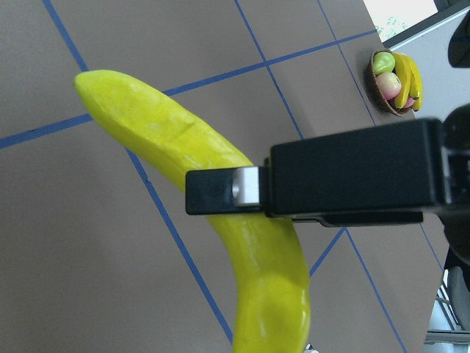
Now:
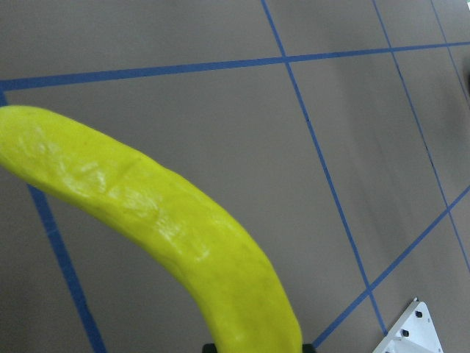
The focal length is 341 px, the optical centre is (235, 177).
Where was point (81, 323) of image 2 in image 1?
out of view
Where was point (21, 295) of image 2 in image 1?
out of view
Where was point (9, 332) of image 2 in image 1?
out of view
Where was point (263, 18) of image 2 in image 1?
[65, 66]
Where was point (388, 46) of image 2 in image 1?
[260, 61]
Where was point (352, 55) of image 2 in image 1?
[210, 83]
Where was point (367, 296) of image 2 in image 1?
out of view
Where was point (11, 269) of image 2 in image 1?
out of view
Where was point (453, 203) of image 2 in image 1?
hidden
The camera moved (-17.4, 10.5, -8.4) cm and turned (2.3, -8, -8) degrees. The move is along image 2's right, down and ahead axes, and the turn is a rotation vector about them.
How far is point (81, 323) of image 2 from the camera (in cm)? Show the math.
Same point in image 1: out of view, so can't triangulate
Depth ≈ 30.1 cm
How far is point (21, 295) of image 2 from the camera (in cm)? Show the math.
Same point in image 1: out of view, so can't triangulate
Depth ≈ 27.9 cm
